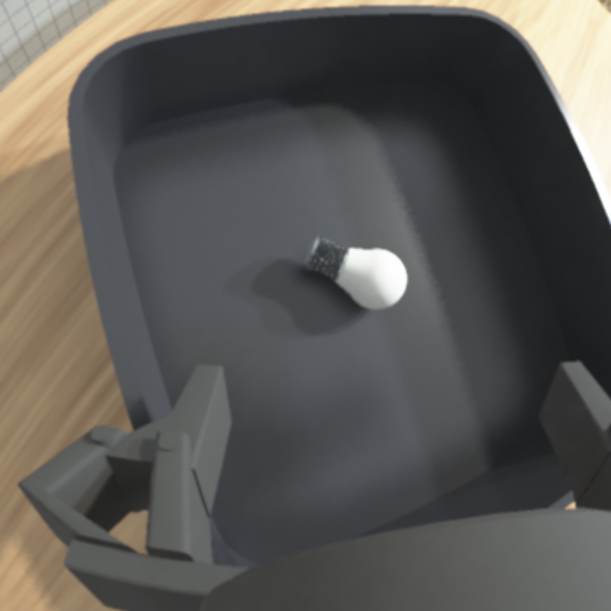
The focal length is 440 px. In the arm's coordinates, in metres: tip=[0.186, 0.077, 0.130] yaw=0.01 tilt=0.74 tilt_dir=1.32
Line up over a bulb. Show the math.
Bulb: pixel (359, 272)
Where the gripper would land if it went straight down: (328, 389)
Error right in the picture ≈ 0.006 m
Error up in the picture ≈ 0.045 m
Picture right, in the arm's axes = (cos(yaw), sin(yaw)) = (cos(0.01), sin(0.01)) = (1.000, 0.010)
Picture up, in the arm's axes = (-sin(yaw), cos(yaw)) = (-0.010, 1.000)
Move = error right × picture right + error up × picture up = 0.006 × (1.000, 0.010) + 0.045 × (-0.010, 1.000) = (0.006, 0.045) m
Goal = tip + move = (0.186, 0.077) + (0.006, 0.045) = (0.192, 0.122) m
Length of the move = √(0.006² + 0.045²) = 0.045 m
Lined up before the move (within 0.02 m)? 0.045 ≥ 0.02, so no
